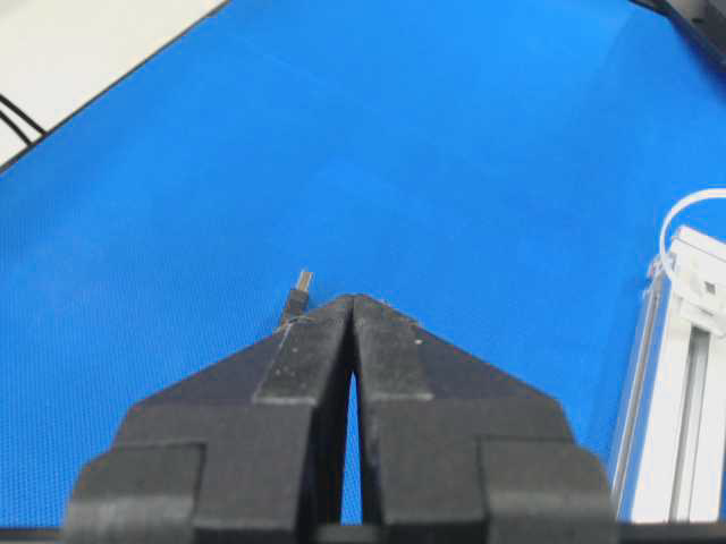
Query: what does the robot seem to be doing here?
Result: The gripper seems to be handling or reaching for a small dark piece with a metallic tip.
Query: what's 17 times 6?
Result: 17 times 6 is 102.
Query: Based on this photo, what's the distance between the point at 28,481 and the spot @ 301,290? Round it.
Result: 12 centimetres
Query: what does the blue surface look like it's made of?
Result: It looks like a woven or finely textured fabric.
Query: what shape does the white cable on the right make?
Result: a curved arc
